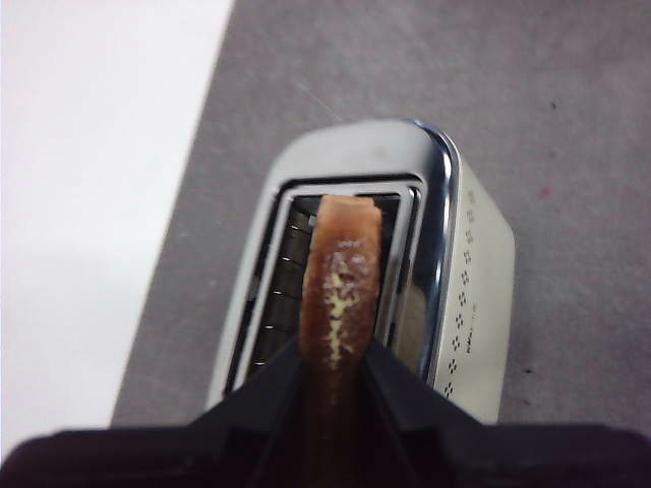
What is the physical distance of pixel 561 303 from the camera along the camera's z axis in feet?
1.274

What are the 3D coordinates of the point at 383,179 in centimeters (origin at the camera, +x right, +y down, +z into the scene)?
(3.4, -4.4, 30.8)

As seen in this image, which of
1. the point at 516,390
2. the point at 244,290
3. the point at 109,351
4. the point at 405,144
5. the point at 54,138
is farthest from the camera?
the point at 109,351

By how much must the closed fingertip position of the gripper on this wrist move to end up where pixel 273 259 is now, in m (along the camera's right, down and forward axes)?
(-0.045, -0.016, 0.211)

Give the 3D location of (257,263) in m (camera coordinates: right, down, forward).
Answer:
(-0.057, 0.015, 0.347)

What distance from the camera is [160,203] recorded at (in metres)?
0.696

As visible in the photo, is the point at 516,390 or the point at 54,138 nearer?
the point at 516,390

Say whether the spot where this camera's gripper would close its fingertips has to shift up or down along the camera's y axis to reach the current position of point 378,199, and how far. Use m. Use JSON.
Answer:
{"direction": "up", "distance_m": 0.057}

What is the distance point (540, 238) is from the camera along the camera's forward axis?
414 millimetres

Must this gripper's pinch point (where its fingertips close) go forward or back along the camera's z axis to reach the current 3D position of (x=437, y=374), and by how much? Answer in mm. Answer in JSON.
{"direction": "forward", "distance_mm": 127}

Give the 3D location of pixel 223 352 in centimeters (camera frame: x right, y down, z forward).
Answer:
(-7.9, 7.8, 33.4)

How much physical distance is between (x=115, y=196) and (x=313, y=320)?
0.615 meters

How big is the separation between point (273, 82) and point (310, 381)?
64.1cm

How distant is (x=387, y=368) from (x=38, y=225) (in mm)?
583

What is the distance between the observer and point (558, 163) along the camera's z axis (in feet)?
1.398

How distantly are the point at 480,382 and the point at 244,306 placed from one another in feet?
0.575

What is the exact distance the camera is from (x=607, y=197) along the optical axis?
395mm

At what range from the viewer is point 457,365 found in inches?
11.12

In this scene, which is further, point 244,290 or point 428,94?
point 428,94

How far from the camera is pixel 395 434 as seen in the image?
0.259ft

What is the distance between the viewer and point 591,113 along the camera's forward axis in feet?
1.393

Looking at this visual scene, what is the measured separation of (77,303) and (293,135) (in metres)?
0.352

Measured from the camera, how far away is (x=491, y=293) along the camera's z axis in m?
0.338

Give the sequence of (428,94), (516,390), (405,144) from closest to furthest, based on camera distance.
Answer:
(405,144)
(516,390)
(428,94)

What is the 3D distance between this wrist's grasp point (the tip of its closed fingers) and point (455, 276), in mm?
160

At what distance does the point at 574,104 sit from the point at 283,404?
451 millimetres

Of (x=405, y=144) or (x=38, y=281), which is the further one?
(x=38, y=281)
